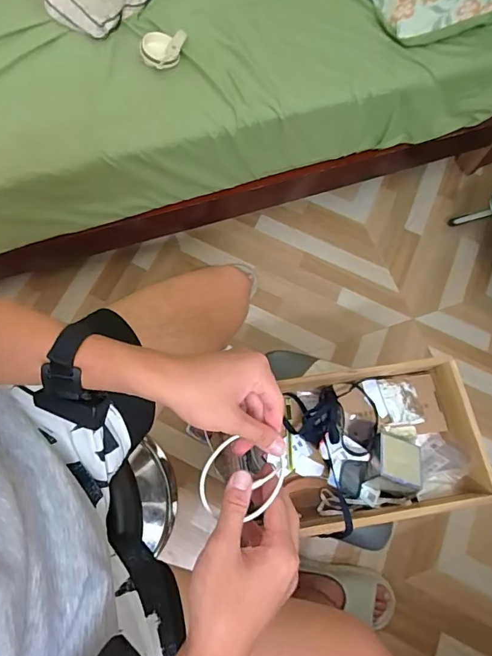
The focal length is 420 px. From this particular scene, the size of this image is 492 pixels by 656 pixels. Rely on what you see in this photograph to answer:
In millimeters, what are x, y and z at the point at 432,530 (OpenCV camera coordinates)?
(481, 527, 1204)

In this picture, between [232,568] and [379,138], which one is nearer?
[232,568]

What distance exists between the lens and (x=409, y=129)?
1.121 meters

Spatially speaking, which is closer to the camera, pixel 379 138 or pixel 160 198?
pixel 160 198

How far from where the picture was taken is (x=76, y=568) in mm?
402

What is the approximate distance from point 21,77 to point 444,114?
1.031 m

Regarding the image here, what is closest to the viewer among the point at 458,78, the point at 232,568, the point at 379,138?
the point at 232,568

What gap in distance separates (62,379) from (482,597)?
130.1 centimetres

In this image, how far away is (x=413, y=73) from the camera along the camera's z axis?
975mm

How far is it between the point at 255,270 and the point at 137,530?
3.029 feet

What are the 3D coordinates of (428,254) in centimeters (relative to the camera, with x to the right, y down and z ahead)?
(61.0, -25.7, 148.0)

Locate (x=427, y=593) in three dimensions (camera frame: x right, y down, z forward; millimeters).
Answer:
(465, 686, 1203)

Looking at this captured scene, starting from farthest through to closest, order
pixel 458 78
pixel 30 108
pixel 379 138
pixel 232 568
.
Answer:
pixel 379 138 > pixel 458 78 > pixel 30 108 > pixel 232 568

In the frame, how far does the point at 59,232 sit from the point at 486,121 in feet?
3.915

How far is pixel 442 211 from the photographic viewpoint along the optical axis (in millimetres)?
1493

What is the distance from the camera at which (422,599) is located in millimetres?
1201

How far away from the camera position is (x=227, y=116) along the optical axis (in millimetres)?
888

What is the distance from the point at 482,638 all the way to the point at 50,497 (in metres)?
1.266

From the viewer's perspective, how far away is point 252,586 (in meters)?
0.340

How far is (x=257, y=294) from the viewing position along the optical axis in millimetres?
1356

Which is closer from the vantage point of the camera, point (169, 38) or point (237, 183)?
point (169, 38)

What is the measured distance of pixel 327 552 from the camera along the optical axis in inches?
45.51

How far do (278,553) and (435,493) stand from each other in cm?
56.6
